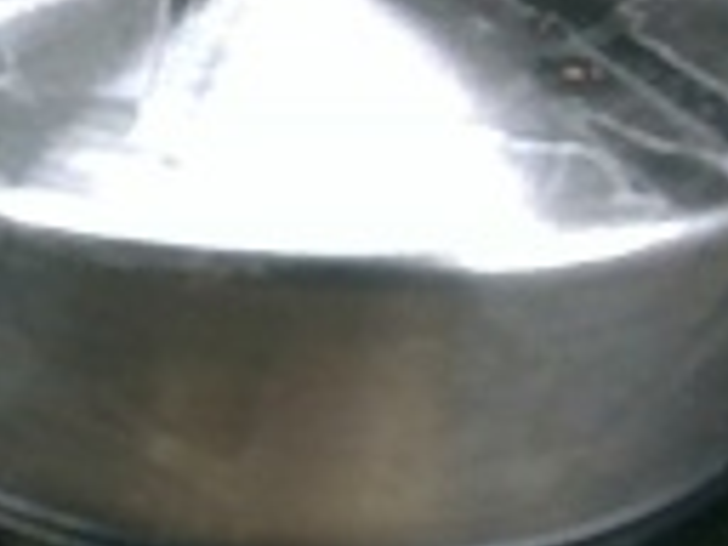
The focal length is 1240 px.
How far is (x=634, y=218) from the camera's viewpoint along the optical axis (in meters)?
0.056

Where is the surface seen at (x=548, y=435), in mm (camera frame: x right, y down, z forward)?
(8, 7, 59)

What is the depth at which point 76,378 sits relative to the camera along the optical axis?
2.09 inches

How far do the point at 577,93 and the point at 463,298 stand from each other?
0.051 feet

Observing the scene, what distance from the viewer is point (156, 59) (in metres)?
0.060

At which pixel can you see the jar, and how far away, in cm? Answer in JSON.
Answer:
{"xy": [292, 270], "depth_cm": 5.1}

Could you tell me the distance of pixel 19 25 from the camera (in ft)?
0.203

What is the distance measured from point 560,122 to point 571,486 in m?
0.017

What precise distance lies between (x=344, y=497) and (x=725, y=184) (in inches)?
0.87

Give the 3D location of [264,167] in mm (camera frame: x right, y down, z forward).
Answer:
(-5, -5, 55)

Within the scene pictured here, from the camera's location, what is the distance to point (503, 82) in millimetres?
63

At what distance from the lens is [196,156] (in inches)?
2.15

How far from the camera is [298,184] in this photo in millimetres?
54

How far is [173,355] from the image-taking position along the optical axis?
0.172 ft
